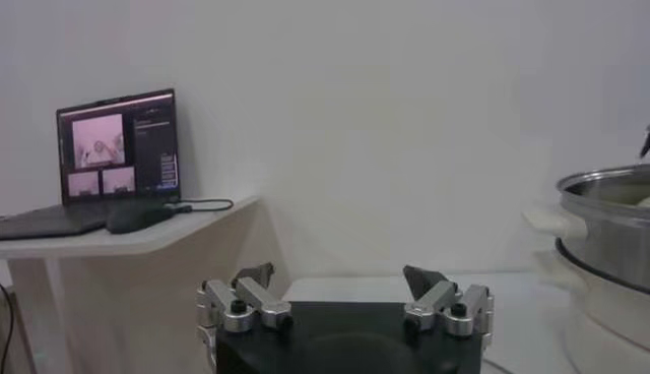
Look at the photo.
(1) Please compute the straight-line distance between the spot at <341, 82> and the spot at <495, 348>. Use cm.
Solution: ~53.3 cm
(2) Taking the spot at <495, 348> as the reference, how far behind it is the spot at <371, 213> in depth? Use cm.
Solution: ~26.6 cm
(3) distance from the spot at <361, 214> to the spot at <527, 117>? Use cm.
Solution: ~36.7 cm
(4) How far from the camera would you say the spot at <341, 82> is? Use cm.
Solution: ~68.9 cm
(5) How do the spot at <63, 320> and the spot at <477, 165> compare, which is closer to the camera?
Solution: the spot at <477, 165>
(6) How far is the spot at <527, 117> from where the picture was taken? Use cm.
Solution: ~61.2 cm
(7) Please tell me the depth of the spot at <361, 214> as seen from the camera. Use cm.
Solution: ~71.8 cm
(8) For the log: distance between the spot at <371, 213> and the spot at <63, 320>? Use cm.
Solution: ~95.8 cm
